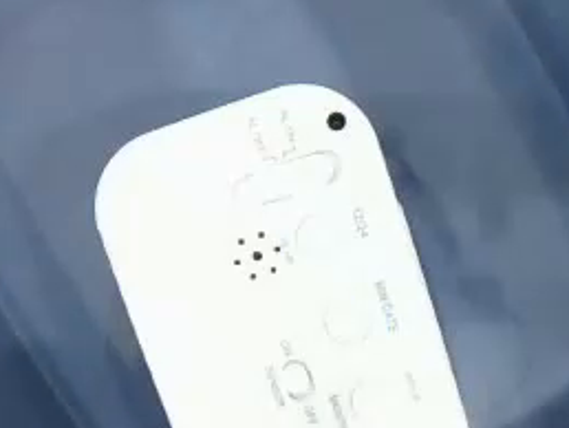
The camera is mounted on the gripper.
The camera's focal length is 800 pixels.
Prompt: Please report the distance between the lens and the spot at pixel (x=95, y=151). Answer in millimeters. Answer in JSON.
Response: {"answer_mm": 239}

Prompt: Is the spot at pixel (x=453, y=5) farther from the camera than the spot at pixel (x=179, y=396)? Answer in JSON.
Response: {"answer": true}

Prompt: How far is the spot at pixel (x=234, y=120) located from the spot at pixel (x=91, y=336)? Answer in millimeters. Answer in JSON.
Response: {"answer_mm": 100}

